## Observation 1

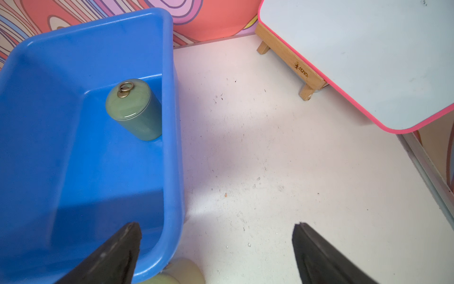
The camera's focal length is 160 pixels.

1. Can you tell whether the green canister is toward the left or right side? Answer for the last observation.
left
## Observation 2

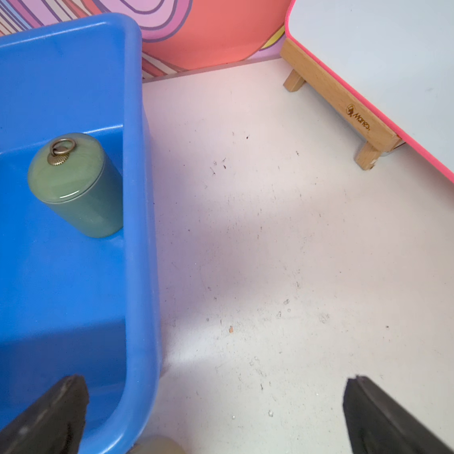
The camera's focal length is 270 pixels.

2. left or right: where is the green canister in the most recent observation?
left
